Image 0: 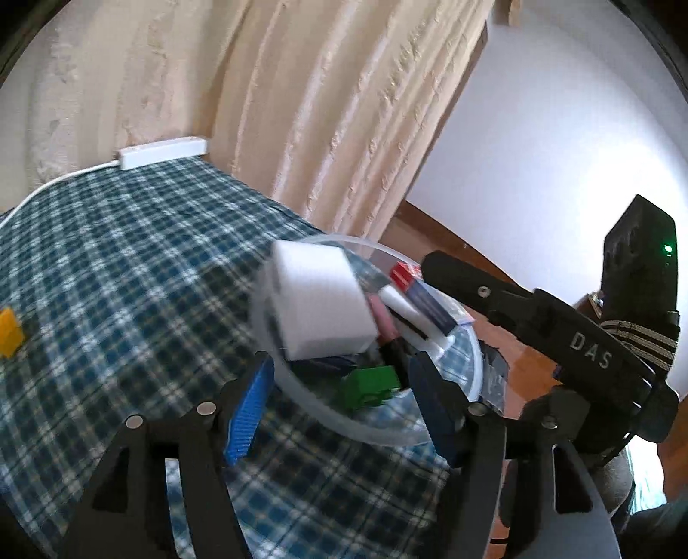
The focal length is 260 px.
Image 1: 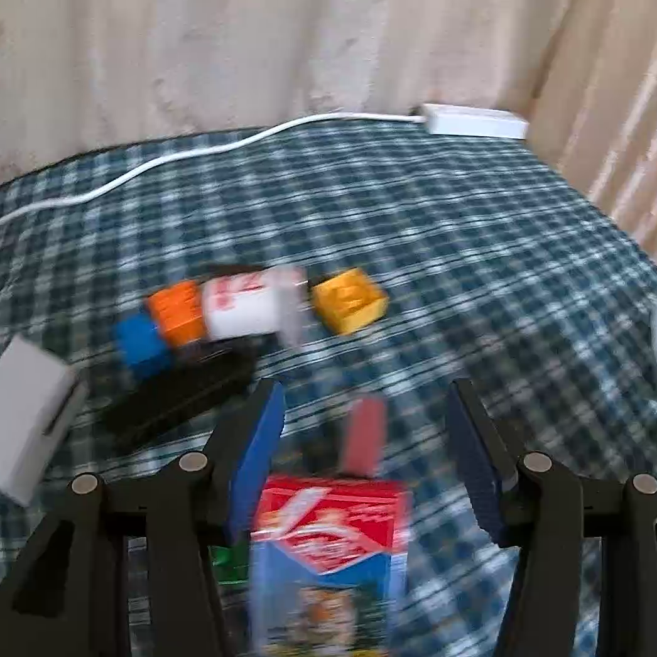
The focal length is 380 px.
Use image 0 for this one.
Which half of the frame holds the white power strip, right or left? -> Left
